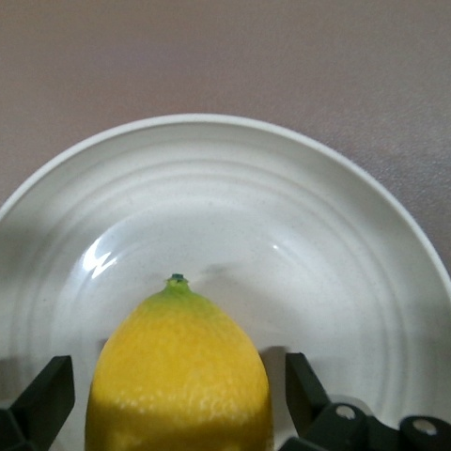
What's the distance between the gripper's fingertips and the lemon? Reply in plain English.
Distance from the fingertips to the lemon: 5.8 cm.
